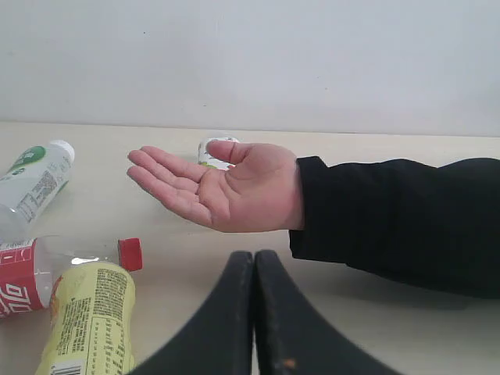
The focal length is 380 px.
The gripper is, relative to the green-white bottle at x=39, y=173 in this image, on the right.
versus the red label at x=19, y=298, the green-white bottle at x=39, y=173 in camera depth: farther
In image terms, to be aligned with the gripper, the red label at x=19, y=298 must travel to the right.
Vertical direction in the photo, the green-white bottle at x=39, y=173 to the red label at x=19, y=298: down.
